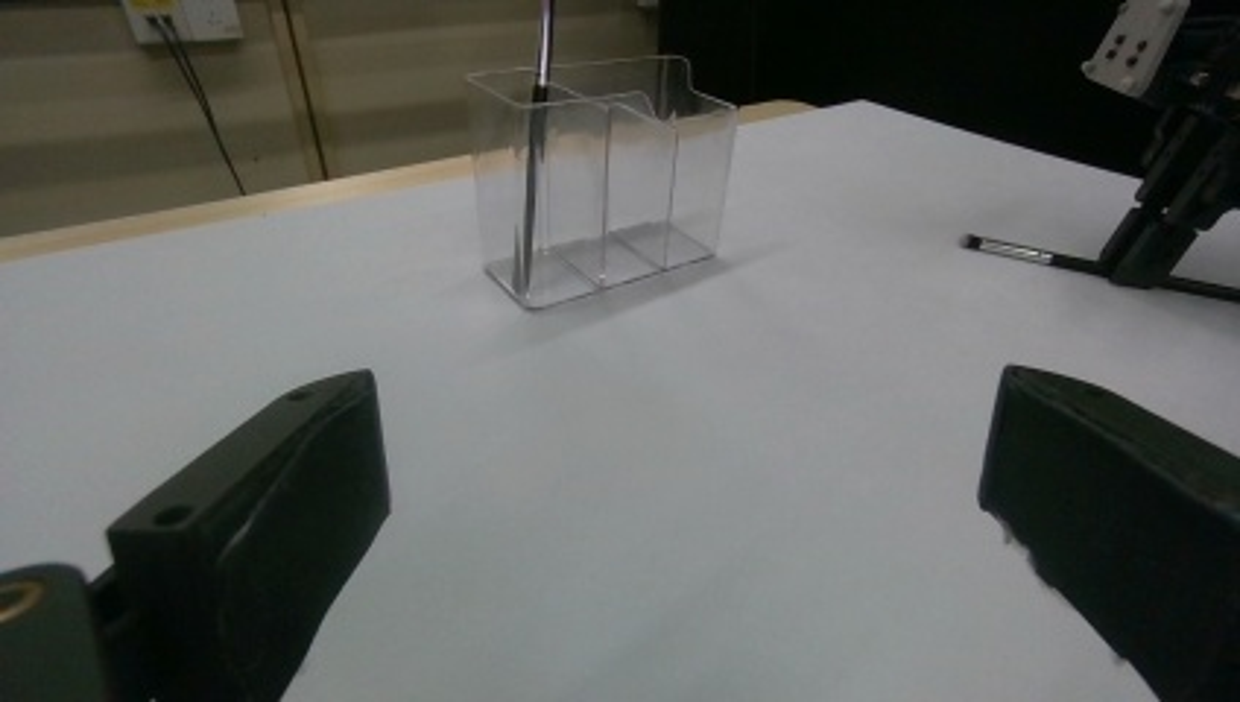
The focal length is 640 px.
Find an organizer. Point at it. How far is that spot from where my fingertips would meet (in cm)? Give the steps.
Where the fingertips would meet: pixel (674, 393), depth ≈ 11.4 cm
Organizer: pixel (603, 156), depth ≈ 29.0 cm
Ahead = object depth - fingertip depth = 29.0 - 11.4 = 17.6 cm
Right of the fingertips ≈ -1.7 cm
Down from the fingertips ≈ -9.6 cm
Straight-line distance = sqrt(ahead^2 + right^2 + down^2) = sqrt(17.6^2 + (-1.7)^2 + (-9.6)^2) = 20.1 cm
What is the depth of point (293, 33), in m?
1.276
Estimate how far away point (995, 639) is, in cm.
18.5
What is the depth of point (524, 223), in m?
0.289
